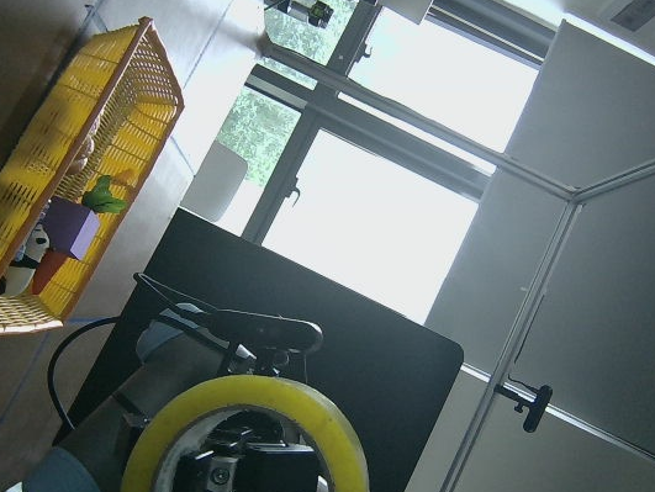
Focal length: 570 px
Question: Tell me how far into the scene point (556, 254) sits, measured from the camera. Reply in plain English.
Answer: It's 4.9 feet away.

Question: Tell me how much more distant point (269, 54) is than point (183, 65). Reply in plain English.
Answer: My estimate is 1.6 feet.

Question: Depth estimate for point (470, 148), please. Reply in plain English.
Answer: 5.1 feet, roughly.

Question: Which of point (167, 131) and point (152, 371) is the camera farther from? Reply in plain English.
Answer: That's point (167, 131).

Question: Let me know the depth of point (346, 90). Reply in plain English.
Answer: I'd estimate 5.0 feet.

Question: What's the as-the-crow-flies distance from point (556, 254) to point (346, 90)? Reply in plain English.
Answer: approx 2.3 feet

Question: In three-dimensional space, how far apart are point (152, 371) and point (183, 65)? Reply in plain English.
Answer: Approximately 2.2 feet.

